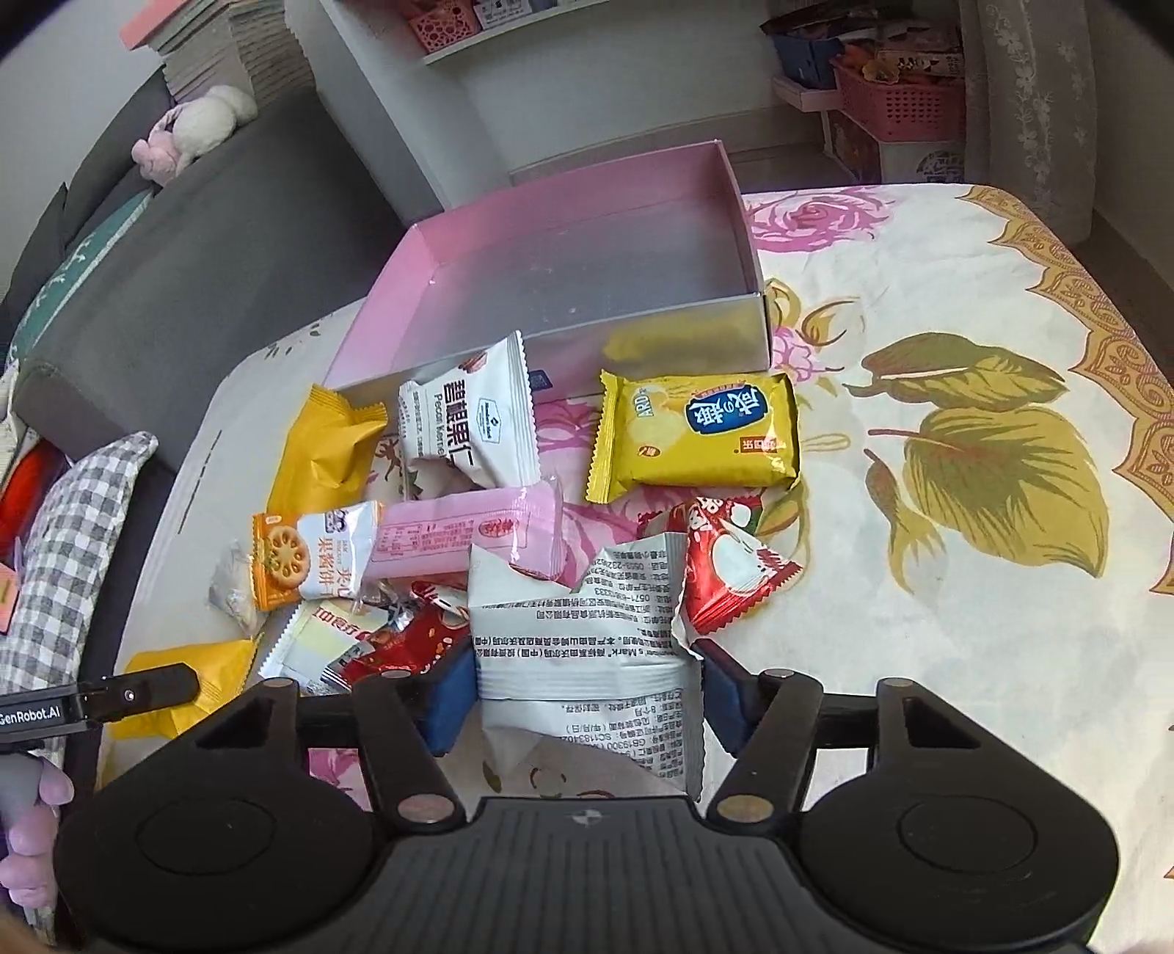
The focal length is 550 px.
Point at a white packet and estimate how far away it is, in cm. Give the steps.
Location: (470, 419)
Edge pixels: (399, 422), (533, 407)
Apparent span = sqrt((533 - 399)^2 + (422 - 407)^2) = 135 px
Real span ≈ 6.1 cm
Distance from the camera = focal length * real span / apparent span = 550 * 6.1 / 135 = 24.9 cm
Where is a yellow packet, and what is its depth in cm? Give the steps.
Location: (703, 428)
Edge pixels: (596, 437), (797, 440)
Apparent span = sqrt((797 - 596)^2 + (440 - 437)^2) = 201 px
Real span ≈ 8.5 cm
Distance from the camera = focal length * real span / apparent span = 550 * 8.5 / 201 = 23.3 cm
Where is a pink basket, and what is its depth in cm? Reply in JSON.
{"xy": [899, 114], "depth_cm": 54.8}
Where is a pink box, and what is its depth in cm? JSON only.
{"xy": [625, 266], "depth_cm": 32.4}
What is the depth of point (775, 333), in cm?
25.9
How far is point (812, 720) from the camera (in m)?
0.08
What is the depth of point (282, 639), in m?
0.24
